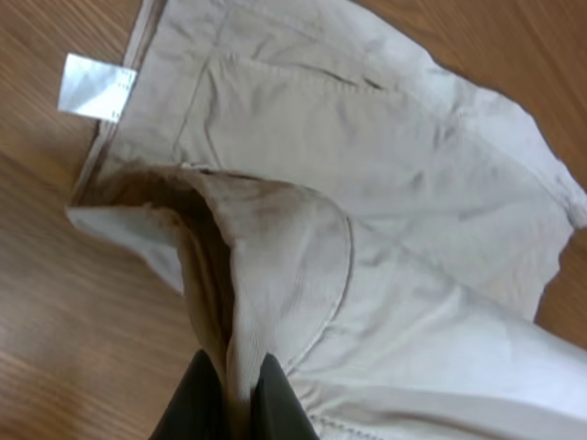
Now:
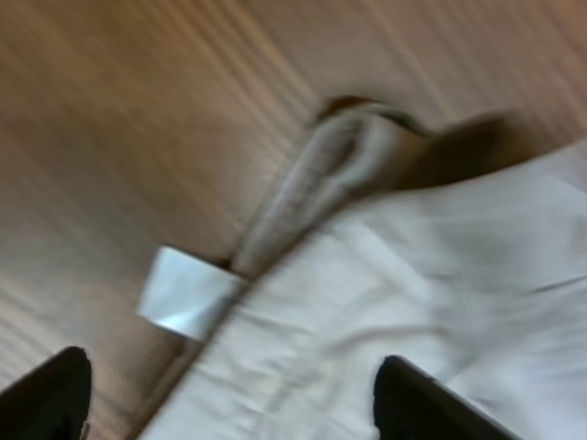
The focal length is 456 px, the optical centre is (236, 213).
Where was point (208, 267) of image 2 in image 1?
[105, 65]
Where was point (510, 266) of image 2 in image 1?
[310, 51]
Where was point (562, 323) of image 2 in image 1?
[351, 91]
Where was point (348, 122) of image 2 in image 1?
out of view
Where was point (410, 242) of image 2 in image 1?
[243, 37]
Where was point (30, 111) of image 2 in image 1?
out of view
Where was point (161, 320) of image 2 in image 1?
[77, 109]
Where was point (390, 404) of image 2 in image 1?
on the gripper
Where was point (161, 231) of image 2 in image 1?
[65, 37]
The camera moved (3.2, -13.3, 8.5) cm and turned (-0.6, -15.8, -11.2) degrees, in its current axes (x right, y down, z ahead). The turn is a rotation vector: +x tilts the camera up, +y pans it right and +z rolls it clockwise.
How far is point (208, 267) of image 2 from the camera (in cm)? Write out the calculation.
In image 1: (105, 65)
Lens distortion: small
With the camera's turn undone = (105, 65) rotated by (0.6, 15.8, 11.2) degrees = (264, 54)
Disparity in y = 54 - 267 = -213 px
Pixels from centre = 54 - 213 = -159 px
Depth = (focal length * move down - pixels from centre * move ahead) / disparity = (456 * (-13.3) - (-159) * 8.5) / (-213) = (-6064.8 - (-1351.5)) / (-213) = -4713.3 / (-213) = 22.1 cm
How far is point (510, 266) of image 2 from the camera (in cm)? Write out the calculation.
In image 1: (310, 51)
Lens distortion: small
With the camera's turn undone = (310, 51) rotated by (0.6, 15.8, 11.2) degrees = (484, 62)
Disparity in y = 62 - 266 = -204 px
Pixels from centre = 62 - 213 = -151 px
Depth = (focal length * move down - pixels from centre * move ahead) / disparity = (456 * (-13.3) - (-151) * 8.5) / (-204) = (-6064.8 - (-1283.5)) / (-204) = -4781.3 / (-204) = 23.4 cm
